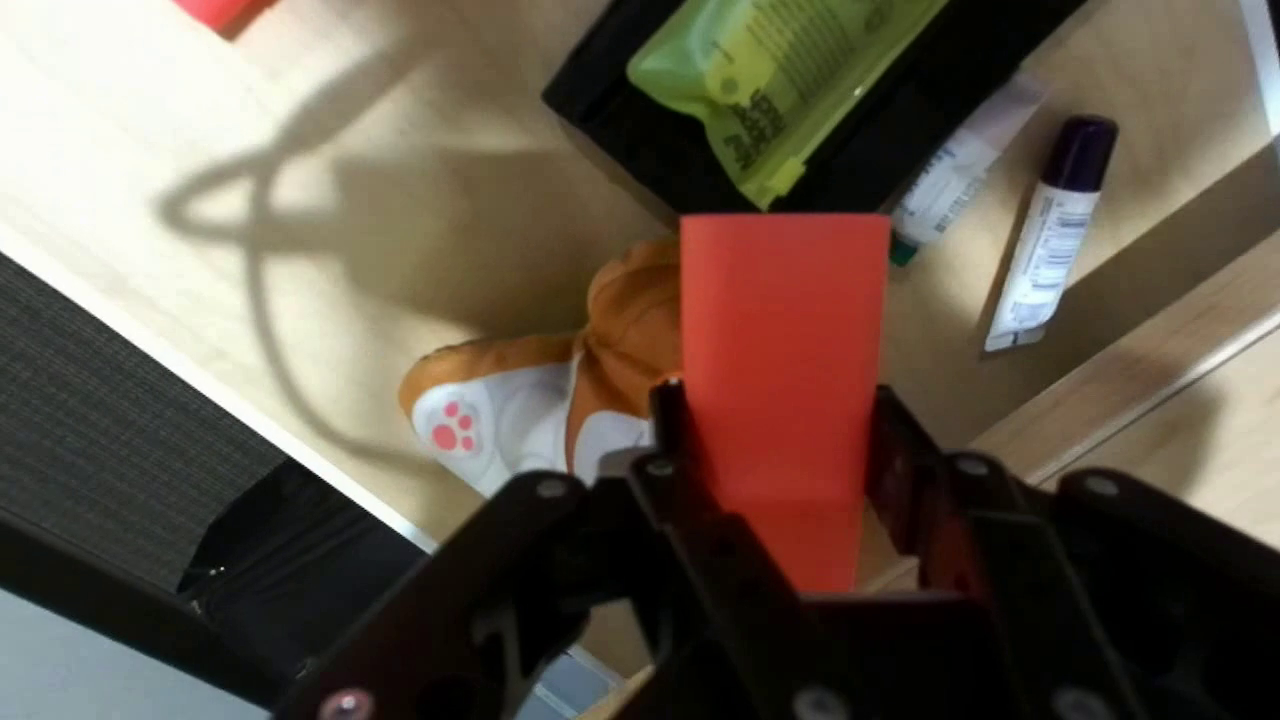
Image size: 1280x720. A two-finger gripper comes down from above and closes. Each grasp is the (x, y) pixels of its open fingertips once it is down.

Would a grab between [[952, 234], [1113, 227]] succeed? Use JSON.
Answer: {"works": true}

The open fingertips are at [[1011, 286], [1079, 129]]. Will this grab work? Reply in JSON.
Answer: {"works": false, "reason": "too_narrow"}

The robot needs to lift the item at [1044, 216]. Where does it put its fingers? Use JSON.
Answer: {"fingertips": [[961, 241], [1101, 232]]}

